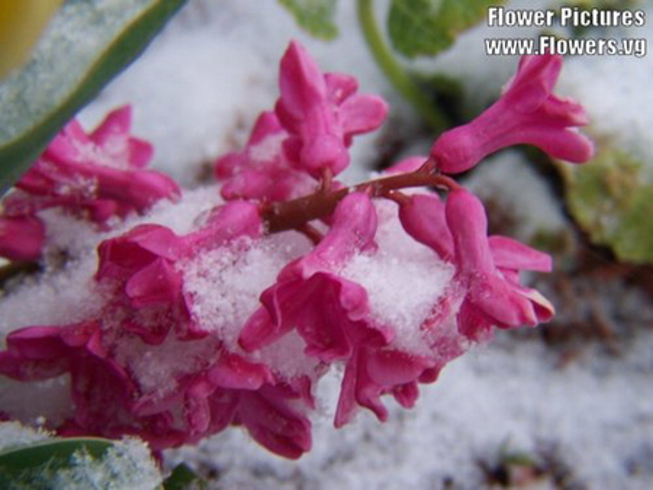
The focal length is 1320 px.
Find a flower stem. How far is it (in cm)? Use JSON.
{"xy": [331, 199], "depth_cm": 19.6}
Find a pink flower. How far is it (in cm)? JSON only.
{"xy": [93, 174], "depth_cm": 21.6}
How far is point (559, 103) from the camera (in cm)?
19.5
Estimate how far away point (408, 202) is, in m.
0.196
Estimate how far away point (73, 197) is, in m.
0.217
